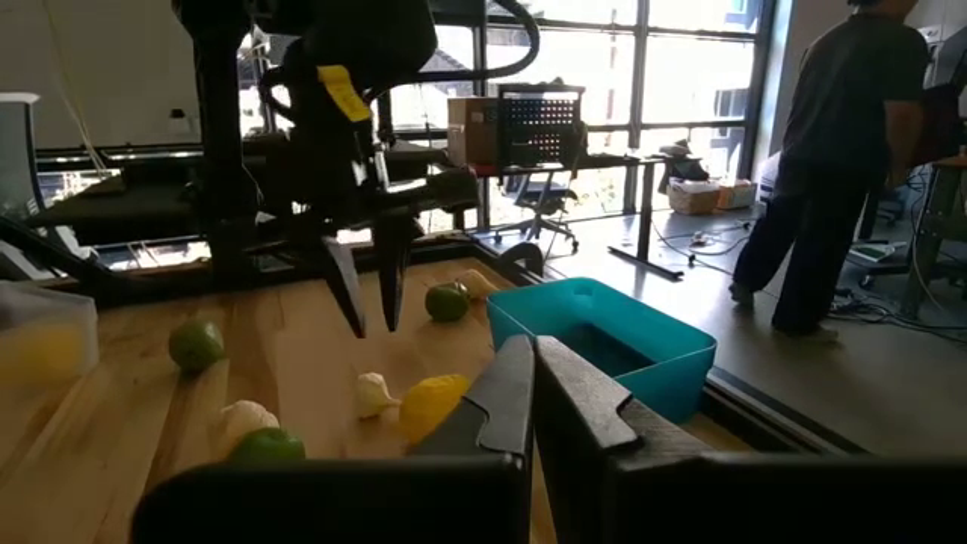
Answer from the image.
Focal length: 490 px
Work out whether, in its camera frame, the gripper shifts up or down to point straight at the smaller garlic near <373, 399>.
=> down
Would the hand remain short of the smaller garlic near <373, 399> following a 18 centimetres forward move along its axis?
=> yes
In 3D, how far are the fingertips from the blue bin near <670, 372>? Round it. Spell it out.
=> twenty-eight centimetres
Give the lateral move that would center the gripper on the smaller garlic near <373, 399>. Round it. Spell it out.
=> eleven centimetres left
